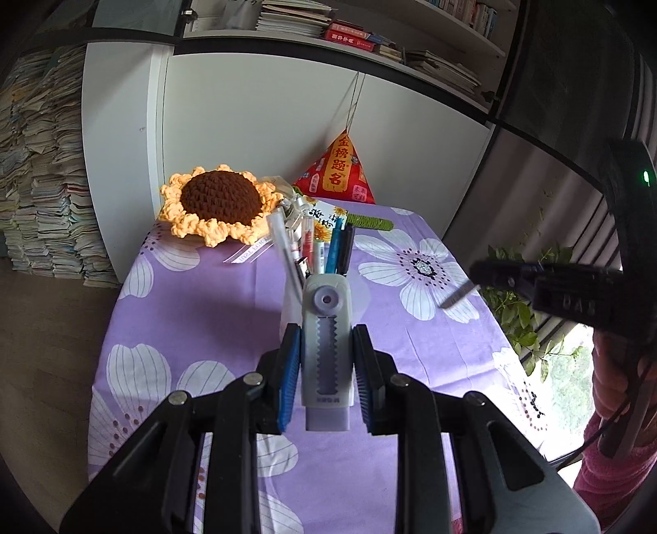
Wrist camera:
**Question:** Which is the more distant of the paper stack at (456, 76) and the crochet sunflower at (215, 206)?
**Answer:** paper stack

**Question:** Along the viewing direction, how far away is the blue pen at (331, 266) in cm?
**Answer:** 23.4

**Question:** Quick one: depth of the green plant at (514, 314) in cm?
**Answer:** 61.3

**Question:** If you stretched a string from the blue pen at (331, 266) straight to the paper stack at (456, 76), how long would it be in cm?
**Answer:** 93.8

